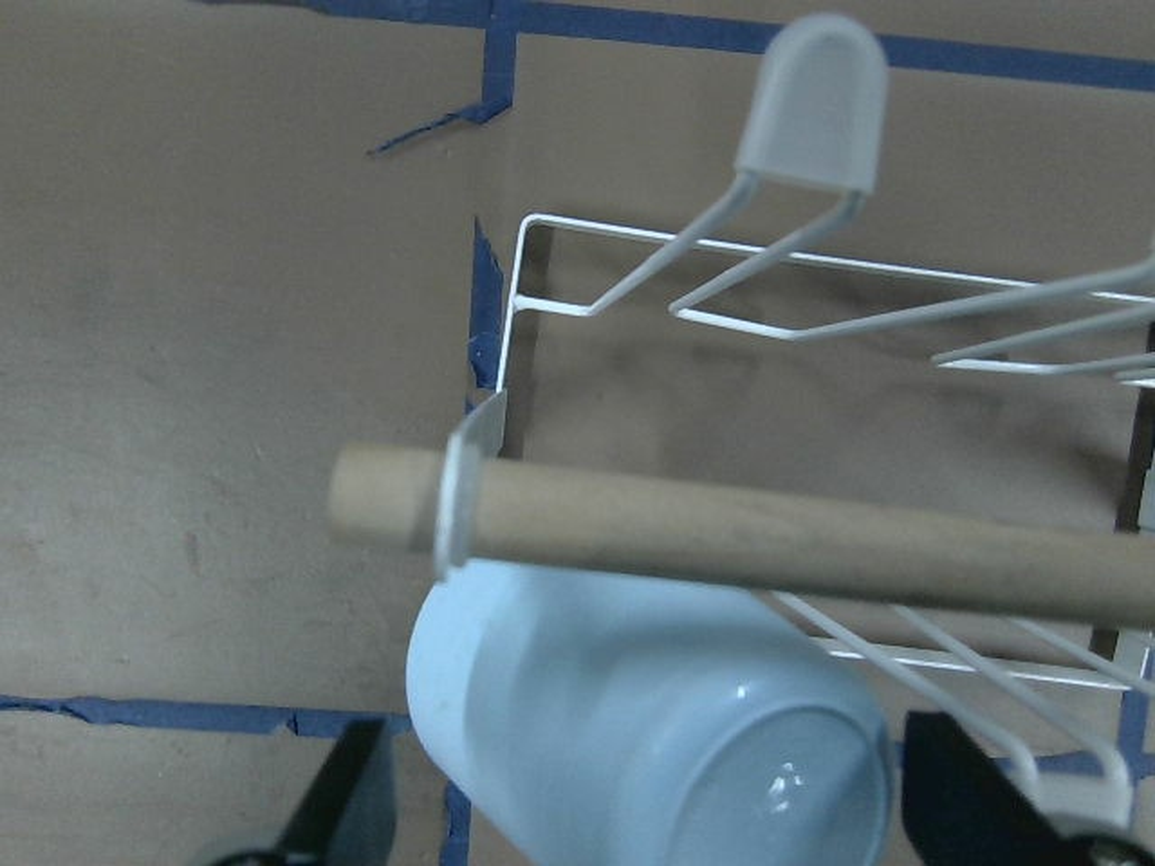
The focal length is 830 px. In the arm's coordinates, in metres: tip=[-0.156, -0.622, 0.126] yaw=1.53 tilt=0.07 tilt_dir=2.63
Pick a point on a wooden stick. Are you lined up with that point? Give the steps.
Wooden stick: pixel (551, 515)
Going straight down, the gripper lands at: (644, 741)
Gap right in the image ≈ -0.016 m
Gap up in the image ≈ 0.051 m
Image right, in the arm's axes = (cos(yaw), sin(yaw)) = (cos(1.53), sin(1.53)) = (0.041, 0.999)
Image up, in the arm's axes = (-sin(yaw), cos(yaw)) = (-0.999, 0.041)
Move = gap right × image right + gap up × image up = -0.016 × (0.041, 0.999) + 0.051 × (-0.999, 0.041) = (-0.052, -0.014) m
New position = tip + move = (-0.156, -0.622) + (-0.052, -0.014) = (-0.208, -0.636) m
Length of the move = √((-0.052)² + (-0.014)²) = 0.054 m
Lined up (within 0.02 m)? 0.054 ≥ 0.02, so no
